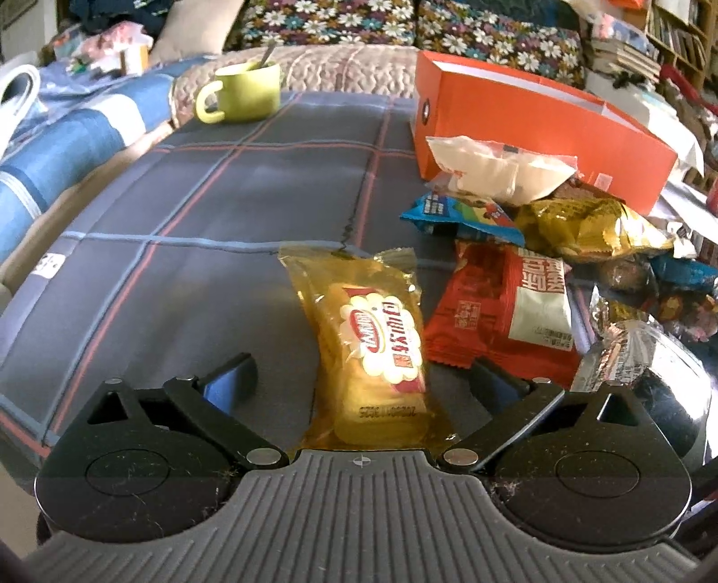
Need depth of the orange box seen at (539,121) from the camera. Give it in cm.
Looks like 23.7 cm.
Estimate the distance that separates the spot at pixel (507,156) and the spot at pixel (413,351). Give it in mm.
Around 148 mm.
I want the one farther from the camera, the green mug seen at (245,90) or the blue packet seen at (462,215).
The green mug, by depth.
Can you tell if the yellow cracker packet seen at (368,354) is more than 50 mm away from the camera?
Yes.
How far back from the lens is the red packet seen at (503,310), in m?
That's 0.165 m.
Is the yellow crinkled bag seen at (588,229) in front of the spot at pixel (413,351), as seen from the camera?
No.
